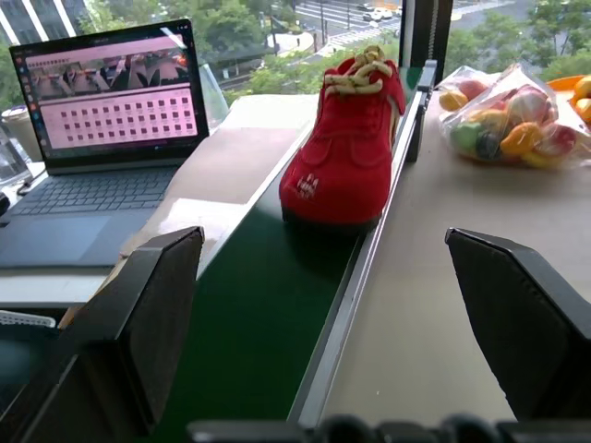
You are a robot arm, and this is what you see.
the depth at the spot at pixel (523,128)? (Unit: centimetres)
around 35.9 cm

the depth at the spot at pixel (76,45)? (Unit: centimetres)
around 57.2 cm

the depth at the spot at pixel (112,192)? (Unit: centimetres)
around 56.2 cm

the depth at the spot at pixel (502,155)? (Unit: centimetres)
around 37.5 cm

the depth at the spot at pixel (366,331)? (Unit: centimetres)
around 24.9 cm

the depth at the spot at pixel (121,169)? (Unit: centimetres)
around 62.5 cm

